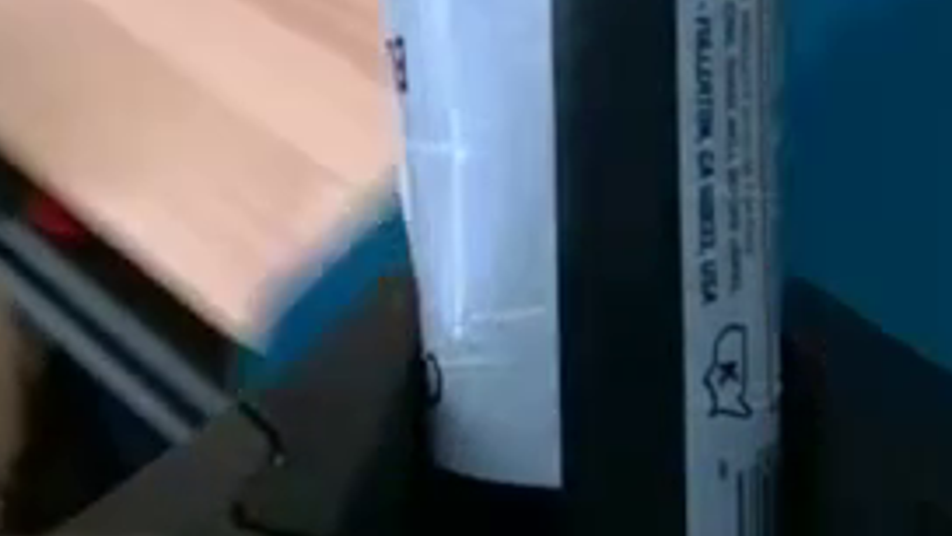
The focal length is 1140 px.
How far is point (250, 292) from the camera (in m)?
0.252
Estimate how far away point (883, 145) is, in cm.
18.1
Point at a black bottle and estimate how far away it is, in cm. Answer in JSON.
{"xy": [579, 19], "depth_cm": 7.4}
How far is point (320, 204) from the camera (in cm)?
23.9
